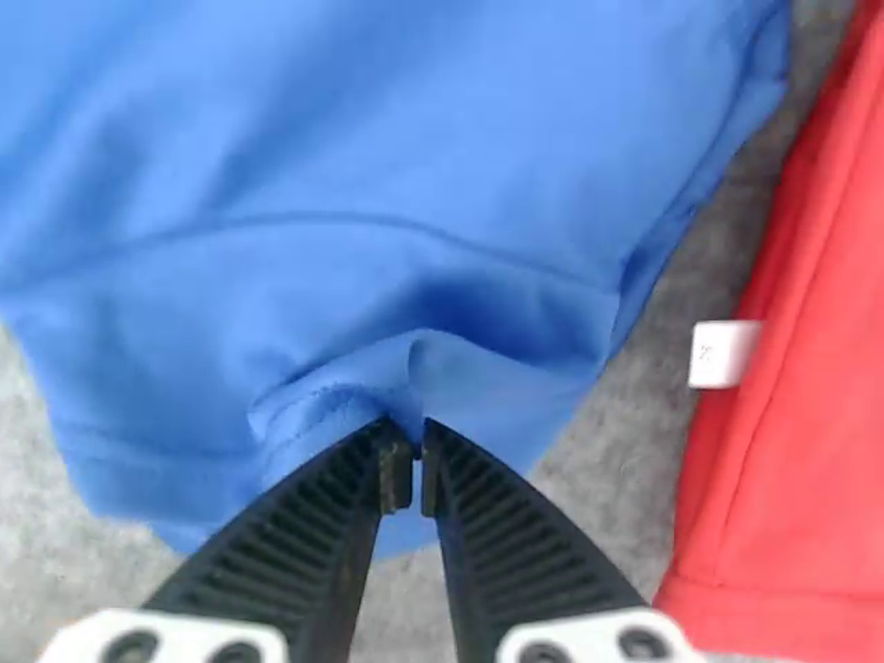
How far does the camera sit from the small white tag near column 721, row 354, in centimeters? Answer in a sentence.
In camera coordinates, the small white tag near column 721, row 354 has a depth of 14.3 cm.

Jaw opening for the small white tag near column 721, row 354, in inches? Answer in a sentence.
To fit around the small white tag near column 721, row 354, the fingers should spread 0.5 in.

